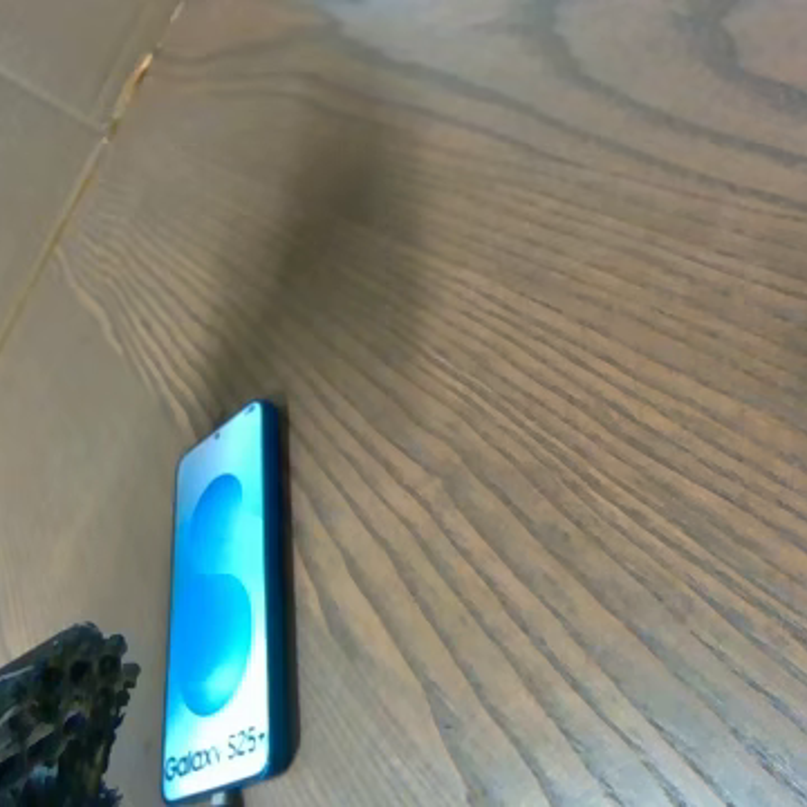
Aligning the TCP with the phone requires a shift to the left.
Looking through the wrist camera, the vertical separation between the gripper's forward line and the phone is 15.3cm down.
